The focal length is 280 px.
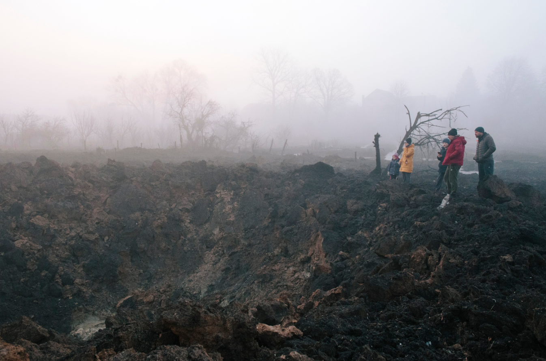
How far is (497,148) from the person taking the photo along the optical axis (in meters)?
34.4

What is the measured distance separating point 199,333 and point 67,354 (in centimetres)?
148

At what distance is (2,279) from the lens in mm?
5602

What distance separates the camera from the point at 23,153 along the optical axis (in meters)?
15.0

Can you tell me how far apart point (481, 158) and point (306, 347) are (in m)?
6.55

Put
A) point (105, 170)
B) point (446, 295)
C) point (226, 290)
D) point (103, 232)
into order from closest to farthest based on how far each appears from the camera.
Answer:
point (446, 295) < point (226, 290) < point (103, 232) < point (105, 170)

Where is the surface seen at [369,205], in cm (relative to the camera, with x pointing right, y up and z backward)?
(263, -68, -768)

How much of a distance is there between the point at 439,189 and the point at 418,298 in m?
5.58

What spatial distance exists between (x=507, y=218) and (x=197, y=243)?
7.13 meters

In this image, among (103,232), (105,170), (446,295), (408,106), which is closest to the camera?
(446,295)

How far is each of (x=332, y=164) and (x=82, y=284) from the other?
15423mm

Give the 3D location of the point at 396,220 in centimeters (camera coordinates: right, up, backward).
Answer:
(279, -91, -640)

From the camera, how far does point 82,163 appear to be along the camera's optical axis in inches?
557

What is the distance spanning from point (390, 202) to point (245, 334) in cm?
558

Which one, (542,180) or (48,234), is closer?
(48,234)

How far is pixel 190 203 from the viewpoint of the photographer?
30.3ft

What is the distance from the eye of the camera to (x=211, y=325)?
9.29 feet

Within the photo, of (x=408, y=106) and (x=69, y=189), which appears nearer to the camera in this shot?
(x=69, y=189)

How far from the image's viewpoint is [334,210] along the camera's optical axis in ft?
25.7

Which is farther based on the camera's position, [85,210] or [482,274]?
[85,210]

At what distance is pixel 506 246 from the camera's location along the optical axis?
4.21 metres

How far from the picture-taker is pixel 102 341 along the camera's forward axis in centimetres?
278

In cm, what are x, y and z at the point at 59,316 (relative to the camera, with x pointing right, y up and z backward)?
(-403, -257, -534)
